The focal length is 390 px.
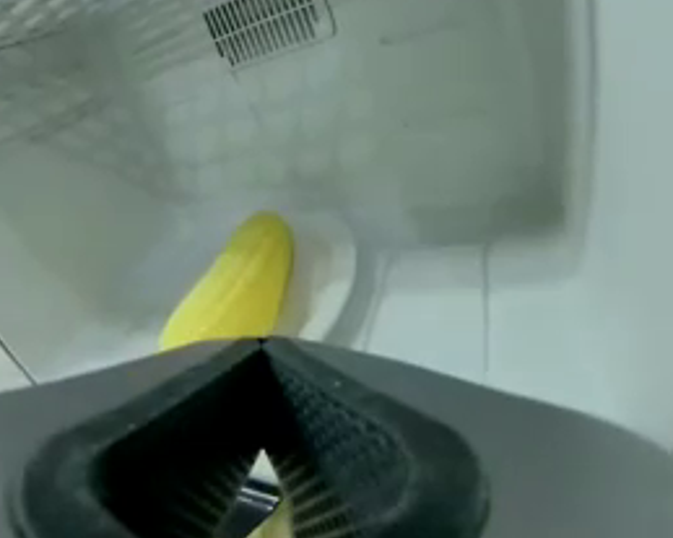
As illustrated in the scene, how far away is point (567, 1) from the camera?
11.3 centimetres

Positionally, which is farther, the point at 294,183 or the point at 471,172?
the point at 294,183

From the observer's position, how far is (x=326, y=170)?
0.31 metres

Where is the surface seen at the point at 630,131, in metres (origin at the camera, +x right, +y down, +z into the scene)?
(0.090, -0.035, 0.102)

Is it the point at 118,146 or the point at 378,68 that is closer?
the point at 378,68

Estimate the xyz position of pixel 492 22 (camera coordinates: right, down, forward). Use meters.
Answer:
(0.098, -0.139, 0.198)

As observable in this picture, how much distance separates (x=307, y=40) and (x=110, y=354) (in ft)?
0.92

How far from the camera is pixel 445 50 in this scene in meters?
0.22

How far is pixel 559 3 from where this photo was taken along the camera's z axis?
12.2 cm

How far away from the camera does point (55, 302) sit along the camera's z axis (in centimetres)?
27.5

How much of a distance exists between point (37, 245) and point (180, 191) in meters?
0.15

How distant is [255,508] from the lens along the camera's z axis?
206 mm

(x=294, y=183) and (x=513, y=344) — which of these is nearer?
(x=513, y=344)

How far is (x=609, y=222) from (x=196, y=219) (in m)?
0.35

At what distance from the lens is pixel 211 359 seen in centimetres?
10.6

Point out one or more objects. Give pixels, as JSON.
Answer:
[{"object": "corn", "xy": [227, 274]}]

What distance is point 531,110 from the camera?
0.23 metres

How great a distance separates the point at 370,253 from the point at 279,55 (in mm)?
161
